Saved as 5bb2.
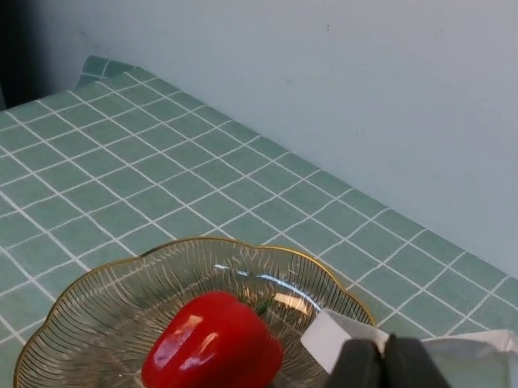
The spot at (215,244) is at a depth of 0.497 metres.
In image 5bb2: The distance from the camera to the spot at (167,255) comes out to 0.490 metres.
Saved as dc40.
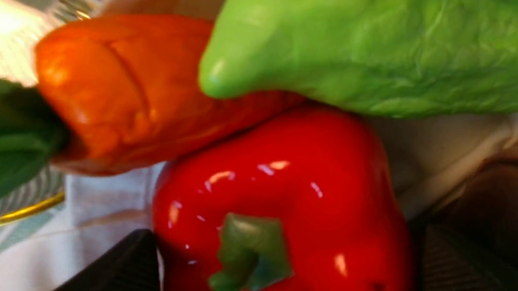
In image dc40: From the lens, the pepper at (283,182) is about 0.096 metres away.
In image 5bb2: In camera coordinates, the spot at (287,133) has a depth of 0.697 metres.
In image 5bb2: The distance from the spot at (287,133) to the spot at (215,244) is 0.231 metres.
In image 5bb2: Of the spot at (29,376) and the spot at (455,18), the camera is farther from the spot at (455,18).
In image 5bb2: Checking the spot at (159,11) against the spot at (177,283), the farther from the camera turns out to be the spot at (159,11).
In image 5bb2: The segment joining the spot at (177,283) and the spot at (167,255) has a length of 0.022 metres.
